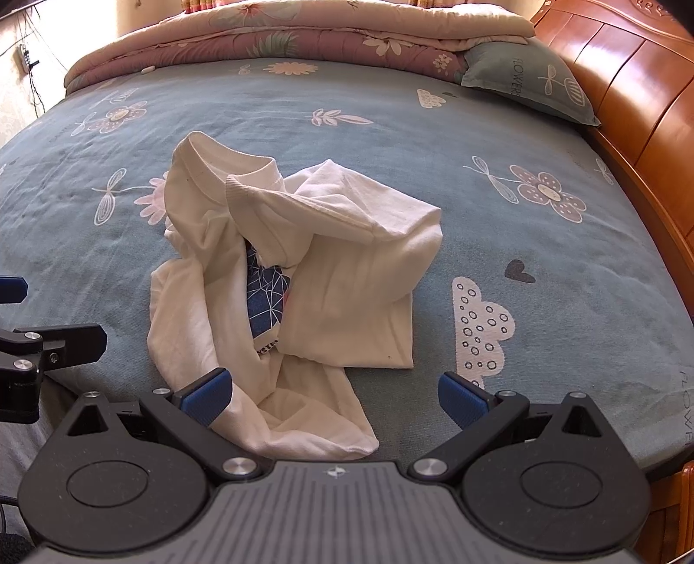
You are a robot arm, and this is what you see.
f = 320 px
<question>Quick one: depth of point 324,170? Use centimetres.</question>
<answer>Point 324,170 sits about 29.0 centimetres away.</answer>
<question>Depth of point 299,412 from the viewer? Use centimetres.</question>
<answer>Close to 21.9 centimetres.</answer>
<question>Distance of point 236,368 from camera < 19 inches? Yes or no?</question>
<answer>yes</answer>
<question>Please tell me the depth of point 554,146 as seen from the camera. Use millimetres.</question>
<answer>Estimated at 590 millimetres.</answer>
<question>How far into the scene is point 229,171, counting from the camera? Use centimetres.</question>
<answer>I'd say 25.0 centimetres.</answer>
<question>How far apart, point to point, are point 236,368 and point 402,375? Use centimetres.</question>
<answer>It's about 13.9 centimetres.</answer>
